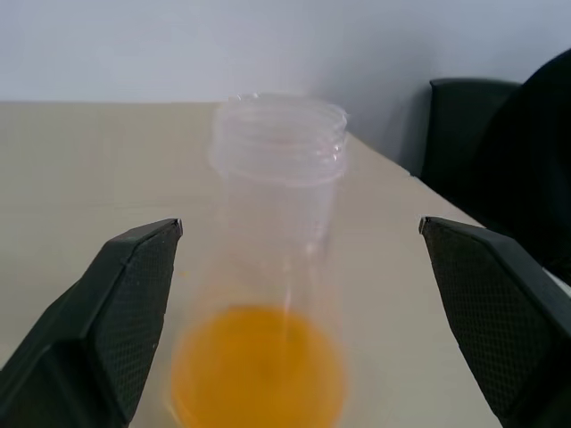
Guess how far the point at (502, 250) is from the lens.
about 69 millimeters
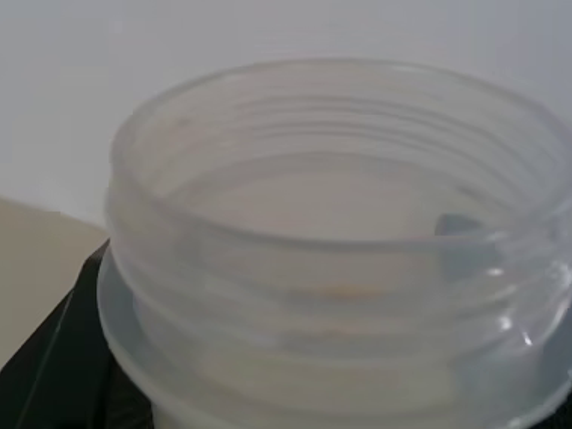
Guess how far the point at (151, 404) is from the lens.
about 68 millimeters
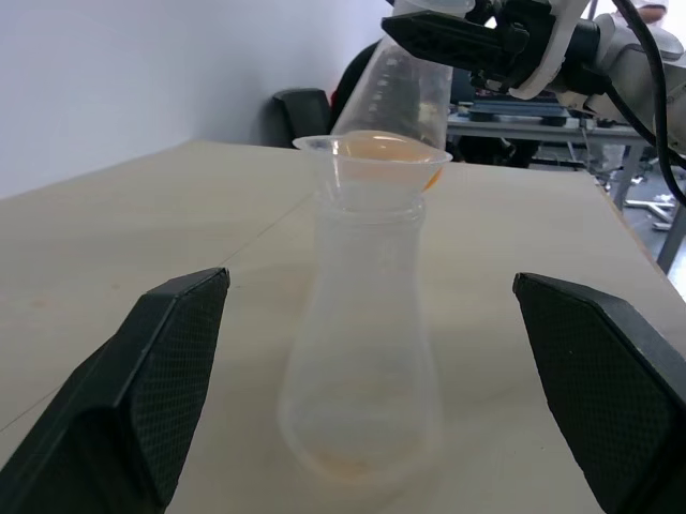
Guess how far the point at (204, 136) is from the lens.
about 865 millimeters
